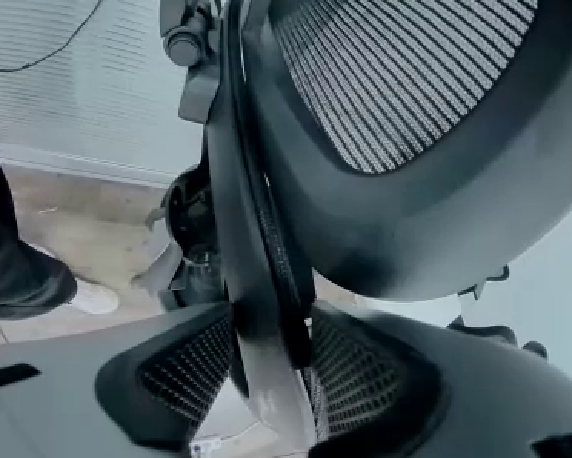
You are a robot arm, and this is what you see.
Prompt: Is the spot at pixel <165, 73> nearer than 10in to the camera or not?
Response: Nope.

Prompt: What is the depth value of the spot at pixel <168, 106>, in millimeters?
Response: 801mm.

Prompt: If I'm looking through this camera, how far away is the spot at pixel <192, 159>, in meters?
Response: 1.093m.

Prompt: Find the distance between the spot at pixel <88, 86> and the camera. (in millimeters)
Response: 586mm.

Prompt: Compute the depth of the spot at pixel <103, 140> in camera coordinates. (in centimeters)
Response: 80.3cm.

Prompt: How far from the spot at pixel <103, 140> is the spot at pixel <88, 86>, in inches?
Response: 10.4in.

